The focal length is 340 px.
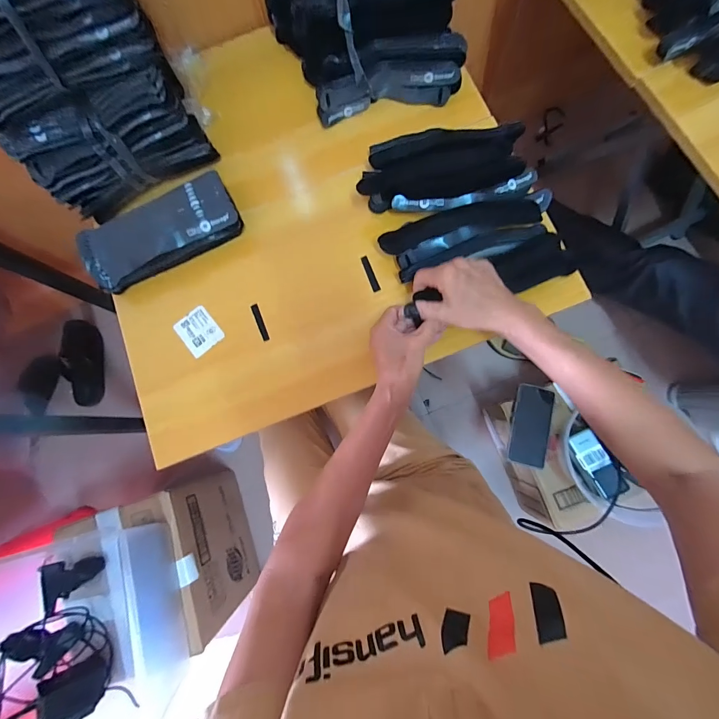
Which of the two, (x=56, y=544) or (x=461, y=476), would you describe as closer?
(x=461, y=476)

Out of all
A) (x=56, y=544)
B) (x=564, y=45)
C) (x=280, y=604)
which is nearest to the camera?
(x=280, y=604)

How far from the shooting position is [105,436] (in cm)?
113.6

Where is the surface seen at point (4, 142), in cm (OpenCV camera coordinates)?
(-41.4, -25.3, 40.2)

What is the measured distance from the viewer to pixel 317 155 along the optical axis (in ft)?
2.011

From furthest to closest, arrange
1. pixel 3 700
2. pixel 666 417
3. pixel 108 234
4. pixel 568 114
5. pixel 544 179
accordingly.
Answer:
pixel 544 179 > pixel 568 114 > pixel 3 700 > pixel 108 234 > pixel 666 417

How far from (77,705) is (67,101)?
86.8 cm

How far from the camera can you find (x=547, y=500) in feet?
2.313

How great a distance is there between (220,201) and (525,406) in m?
0.672

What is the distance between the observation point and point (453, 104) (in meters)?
0.534

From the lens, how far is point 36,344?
0.972 meters

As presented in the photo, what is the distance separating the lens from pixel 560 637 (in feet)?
0.623

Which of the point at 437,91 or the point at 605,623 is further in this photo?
the point at 437,91

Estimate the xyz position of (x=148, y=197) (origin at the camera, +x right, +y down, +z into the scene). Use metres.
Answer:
(-0.305, -0.233, 0.497)

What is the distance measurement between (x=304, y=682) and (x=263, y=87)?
761mm

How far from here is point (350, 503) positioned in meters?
0.338

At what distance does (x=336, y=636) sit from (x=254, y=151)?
0.664 metres

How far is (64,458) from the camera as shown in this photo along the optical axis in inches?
42.90

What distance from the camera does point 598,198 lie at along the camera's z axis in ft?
3.556

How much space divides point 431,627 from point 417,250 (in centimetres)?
38.7

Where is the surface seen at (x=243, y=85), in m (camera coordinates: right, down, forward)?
(-0.191, -0.451, 0.569)

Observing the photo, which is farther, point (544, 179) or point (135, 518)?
point (544, 179)

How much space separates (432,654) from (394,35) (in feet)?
2.251
